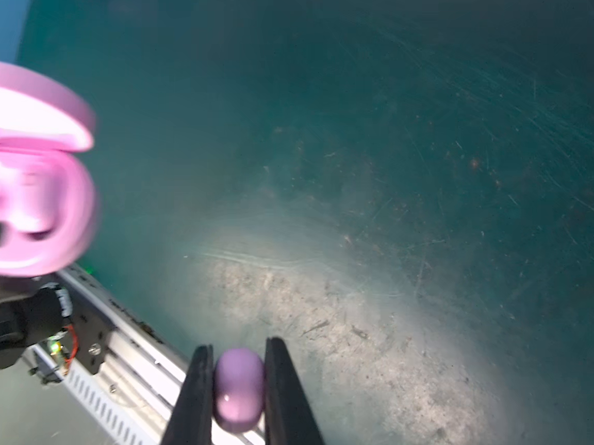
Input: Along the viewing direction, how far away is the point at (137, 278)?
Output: 41.3 cm
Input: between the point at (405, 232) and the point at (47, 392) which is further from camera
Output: the point at (47, 392)
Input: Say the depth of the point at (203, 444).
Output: 7.4 cm
